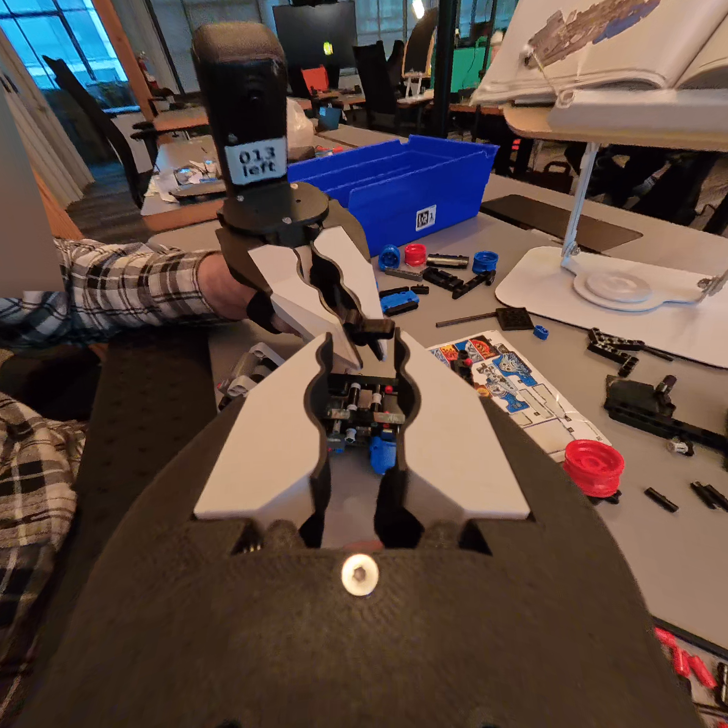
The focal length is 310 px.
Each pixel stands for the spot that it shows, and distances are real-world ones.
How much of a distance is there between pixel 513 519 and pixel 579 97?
13.50 inches

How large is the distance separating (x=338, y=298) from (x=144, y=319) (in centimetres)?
24.5

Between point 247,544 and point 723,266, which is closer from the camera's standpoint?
point 247,544

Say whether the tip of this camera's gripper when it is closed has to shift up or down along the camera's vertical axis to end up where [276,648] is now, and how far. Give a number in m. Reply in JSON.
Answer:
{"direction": "down", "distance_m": 0.054}

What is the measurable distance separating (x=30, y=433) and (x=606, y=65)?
1.723ft

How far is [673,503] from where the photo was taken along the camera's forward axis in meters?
0.19

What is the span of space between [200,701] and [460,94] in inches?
112.63

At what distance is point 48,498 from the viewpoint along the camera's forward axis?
0.18 meters

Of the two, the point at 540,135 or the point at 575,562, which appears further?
the point at 540,135

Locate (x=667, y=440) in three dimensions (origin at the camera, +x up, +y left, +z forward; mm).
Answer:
(-55, -221, 222)

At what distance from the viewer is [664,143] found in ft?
0.78

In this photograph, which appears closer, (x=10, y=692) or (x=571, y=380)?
(x=10, y=692)

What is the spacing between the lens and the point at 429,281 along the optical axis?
405mm

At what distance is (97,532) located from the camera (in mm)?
192

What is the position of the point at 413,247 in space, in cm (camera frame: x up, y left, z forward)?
(17.1, -7.2, 44.7)

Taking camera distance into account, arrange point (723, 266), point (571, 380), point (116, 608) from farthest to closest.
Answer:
point (723, 266) → point (571, 380) → point (116, 608)

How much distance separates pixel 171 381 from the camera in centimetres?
28.5

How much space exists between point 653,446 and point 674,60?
0.27 m

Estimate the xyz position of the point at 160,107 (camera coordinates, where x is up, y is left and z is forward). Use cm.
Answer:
(164.3, 130.3, 195.9)

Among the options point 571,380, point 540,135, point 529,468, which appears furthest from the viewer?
point 540,135

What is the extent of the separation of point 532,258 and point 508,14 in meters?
6.69

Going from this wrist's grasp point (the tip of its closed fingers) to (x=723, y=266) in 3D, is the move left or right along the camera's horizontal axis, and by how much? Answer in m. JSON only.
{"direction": "right", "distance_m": 0.432}

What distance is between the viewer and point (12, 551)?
15.6 centimetres

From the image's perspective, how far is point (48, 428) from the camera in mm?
241

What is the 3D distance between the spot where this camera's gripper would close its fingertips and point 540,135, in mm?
296

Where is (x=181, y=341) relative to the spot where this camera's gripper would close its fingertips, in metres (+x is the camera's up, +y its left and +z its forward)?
(0.009, 0.197, 0.177)

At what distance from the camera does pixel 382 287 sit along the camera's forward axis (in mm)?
405
